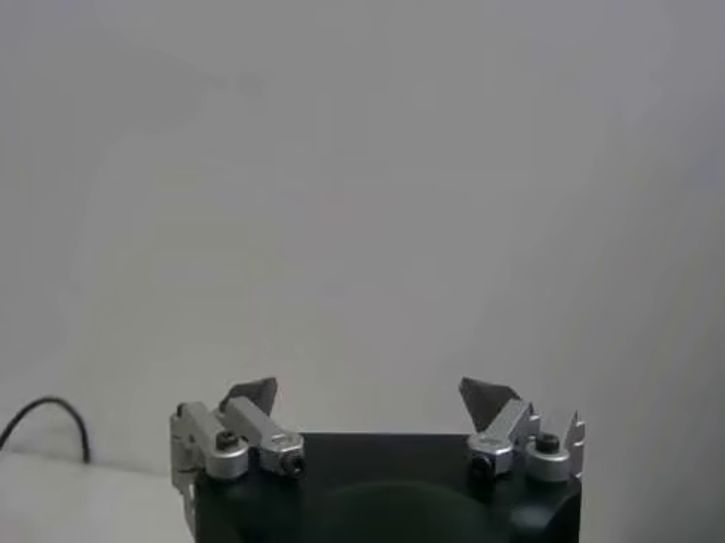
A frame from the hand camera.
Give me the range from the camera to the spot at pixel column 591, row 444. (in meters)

around 0.502 m

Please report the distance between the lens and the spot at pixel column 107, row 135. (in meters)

around 0.540 m

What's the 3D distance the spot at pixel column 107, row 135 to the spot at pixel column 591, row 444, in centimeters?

around 62.6 cm

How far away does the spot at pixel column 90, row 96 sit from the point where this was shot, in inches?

around 21.2 in

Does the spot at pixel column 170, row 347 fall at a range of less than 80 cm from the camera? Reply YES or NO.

YES

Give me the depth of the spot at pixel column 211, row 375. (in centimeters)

around 54.8 cm

